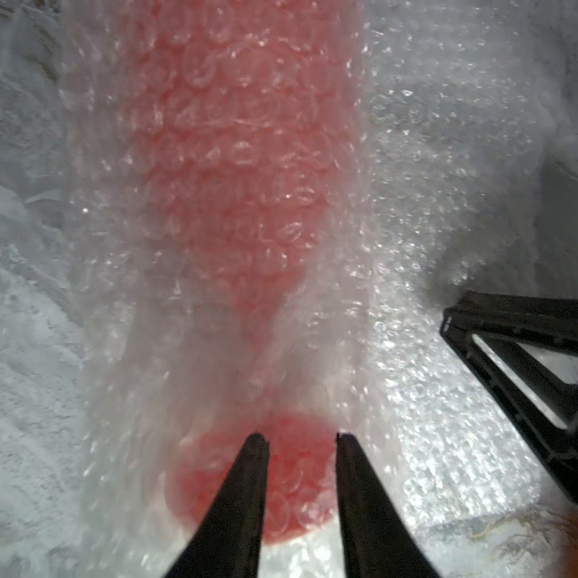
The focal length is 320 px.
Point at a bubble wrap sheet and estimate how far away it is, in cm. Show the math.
Pixel: (457, 430)
Opposite edges: (78, 289), (531, 266)
Apparent size = √((531 - 78)² + (289 - 266)²) = 454 px
Physical size ≈ 24.2 cm
Depth = focal length · physical size / apparent size = 320 · 24.2 / 454 = 17.1 cm
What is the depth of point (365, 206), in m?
0.17
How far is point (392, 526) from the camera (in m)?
0.06
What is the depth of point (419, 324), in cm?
18.0
